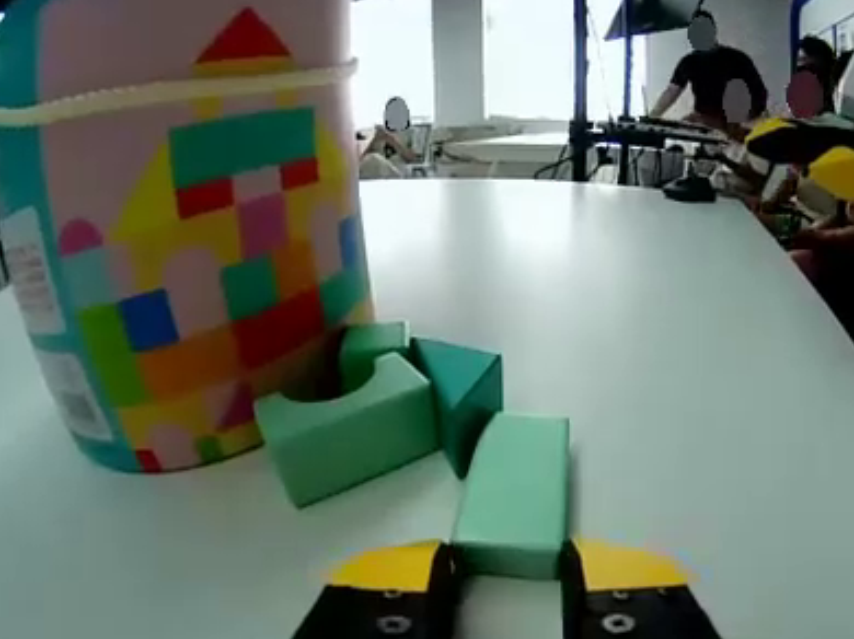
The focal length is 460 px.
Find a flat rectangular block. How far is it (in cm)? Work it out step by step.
Location: (515, 491)
Edges: (465, 491), (567, 500)
Size in pixels = sqrt((567 - 465)^2 + (500 - 491)^2) = 102 px
Real size ≈ 3.0 cm
Distance from the camera = focal length * real size / size in pixels = 460 * 3.0 / 102 = 13.5 cm
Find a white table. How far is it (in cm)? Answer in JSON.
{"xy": [793, 381], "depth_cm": 20.2}
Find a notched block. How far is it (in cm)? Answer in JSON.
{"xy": [344, 430], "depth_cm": 14.2}
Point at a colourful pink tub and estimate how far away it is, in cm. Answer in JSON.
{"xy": [185, 195], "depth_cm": 11.8}
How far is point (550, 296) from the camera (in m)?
0.30
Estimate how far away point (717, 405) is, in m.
0.19
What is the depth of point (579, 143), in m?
1.00
